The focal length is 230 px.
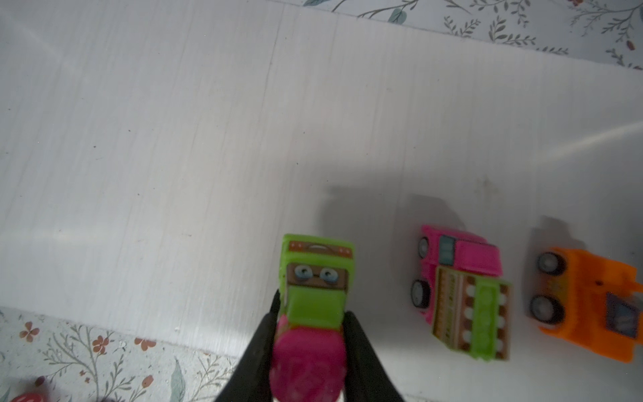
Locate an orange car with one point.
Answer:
(588, 305)

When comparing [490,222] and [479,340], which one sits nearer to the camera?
[479,340]

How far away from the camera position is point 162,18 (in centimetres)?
14.2

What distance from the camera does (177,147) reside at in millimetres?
131

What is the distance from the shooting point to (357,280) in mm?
122

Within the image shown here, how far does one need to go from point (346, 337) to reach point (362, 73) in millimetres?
133

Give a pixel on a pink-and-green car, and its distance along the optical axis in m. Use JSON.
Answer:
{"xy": [459, 292], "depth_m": 0.091}

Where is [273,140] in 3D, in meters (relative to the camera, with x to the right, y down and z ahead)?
(-0.021, -0.030, 0.132)

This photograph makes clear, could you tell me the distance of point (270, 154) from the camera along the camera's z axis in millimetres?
131

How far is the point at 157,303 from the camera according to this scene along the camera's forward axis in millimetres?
121

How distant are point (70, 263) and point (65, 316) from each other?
1.03 inches

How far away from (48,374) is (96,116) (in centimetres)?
19.6

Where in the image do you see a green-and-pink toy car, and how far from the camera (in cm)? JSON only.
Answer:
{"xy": [315, 278], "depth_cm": 7.7}

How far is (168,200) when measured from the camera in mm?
127

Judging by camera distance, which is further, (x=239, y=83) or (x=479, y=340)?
(x=239, y=83)

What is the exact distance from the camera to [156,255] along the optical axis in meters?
0.124

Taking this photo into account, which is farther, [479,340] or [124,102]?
[124,102]

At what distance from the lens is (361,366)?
65 millimetres

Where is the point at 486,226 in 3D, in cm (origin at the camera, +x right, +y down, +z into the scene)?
(9.9, 1.6, 12.6)

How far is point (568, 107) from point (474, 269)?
12.6 centimetres
